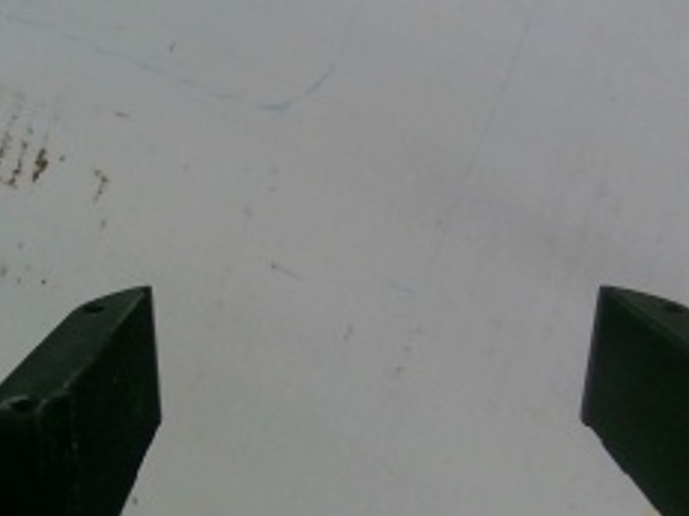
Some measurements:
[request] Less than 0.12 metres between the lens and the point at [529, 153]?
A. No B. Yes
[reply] A
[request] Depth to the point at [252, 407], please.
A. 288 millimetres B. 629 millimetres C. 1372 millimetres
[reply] A
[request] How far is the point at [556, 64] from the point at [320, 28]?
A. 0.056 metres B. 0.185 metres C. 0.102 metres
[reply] C
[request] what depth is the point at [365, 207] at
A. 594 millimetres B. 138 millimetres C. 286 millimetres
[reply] C
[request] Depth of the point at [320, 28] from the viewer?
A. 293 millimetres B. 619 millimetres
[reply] A
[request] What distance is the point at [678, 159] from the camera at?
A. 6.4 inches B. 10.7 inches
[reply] B
